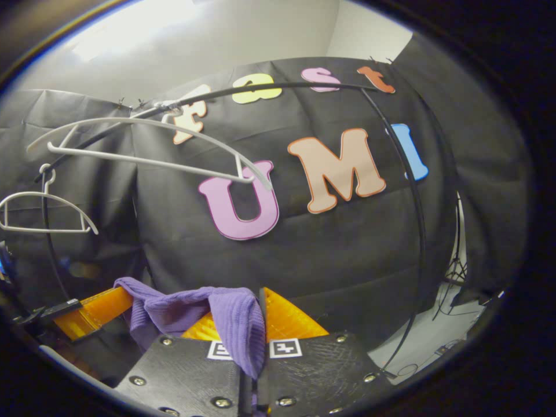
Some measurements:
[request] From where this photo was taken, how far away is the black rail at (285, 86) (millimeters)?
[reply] approximately 316 mm
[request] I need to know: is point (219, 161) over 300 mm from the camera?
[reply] yes
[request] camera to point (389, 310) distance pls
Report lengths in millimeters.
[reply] approximately 606 mm
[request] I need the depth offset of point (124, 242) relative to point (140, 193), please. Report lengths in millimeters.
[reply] approximately -126 mm
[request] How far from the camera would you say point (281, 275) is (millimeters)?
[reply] approximately 638 mm
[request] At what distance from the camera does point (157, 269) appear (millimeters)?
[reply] approximately 590 mm
